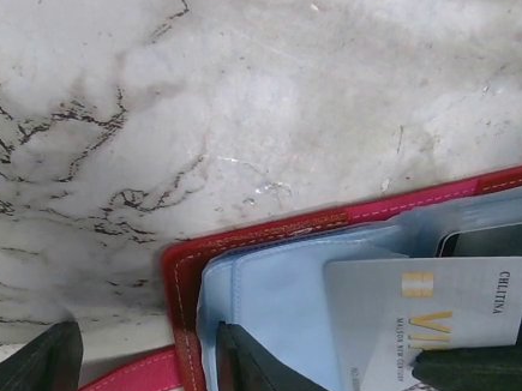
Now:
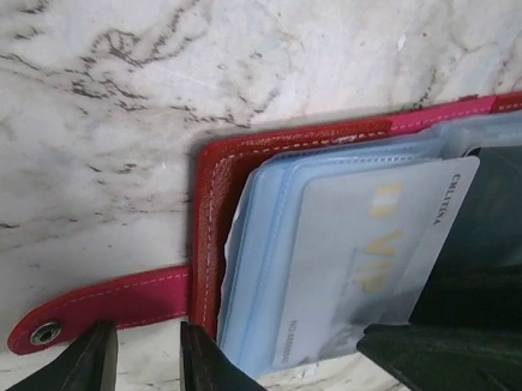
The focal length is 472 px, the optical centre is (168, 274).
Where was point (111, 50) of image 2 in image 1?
[124, 203]
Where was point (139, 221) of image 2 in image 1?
[151, 321]
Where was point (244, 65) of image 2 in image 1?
[238, 207]
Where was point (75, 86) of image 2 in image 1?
[96, 228]
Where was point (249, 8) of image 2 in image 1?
[239, 169]
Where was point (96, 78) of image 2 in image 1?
[113, 221]
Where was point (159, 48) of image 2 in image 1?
[164, 199]
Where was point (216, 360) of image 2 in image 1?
on the gripper
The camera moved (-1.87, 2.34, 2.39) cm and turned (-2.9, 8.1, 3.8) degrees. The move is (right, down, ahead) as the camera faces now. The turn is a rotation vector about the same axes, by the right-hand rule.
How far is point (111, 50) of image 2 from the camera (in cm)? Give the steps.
Same point in image 1: (124, 203)
Lens distortion: small
With the camera's turn undone = (124, 203) rotated by (2.9, -8.1, -3.8) degrees = (49, 182)
Shift in y = 182 - 50 = 132 px
Pixels from centre = 182 - 274 = -92 px
Depth = (focal length * move down - pixels from centre * move ahead) / shift = (472 * 2.34 - (-92) * 2.39) / 132 = (1104.48 - (-219.88)) / 132 = 1324.36 / 132 = 10.0 cm
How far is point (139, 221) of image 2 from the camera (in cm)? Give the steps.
Same point in image 1: (151, 321)
Lens distortion: small
With the camera's turn undone = (151, 321) rotated by (2.9, -8.1, -3.8) degrees = (86, 301)
Shift in y = 301 - 221 = 80 px
Pixels from centre = 301 - 274 = 27 px
Depth = (focal length * move down - pixels from centre * move ahead) / shift = (472 * 2.34 - 27 * 2.39) / 80 = (1104.48 - 64.53) / 80 = 1039.95 / 80 = 13.0 cm
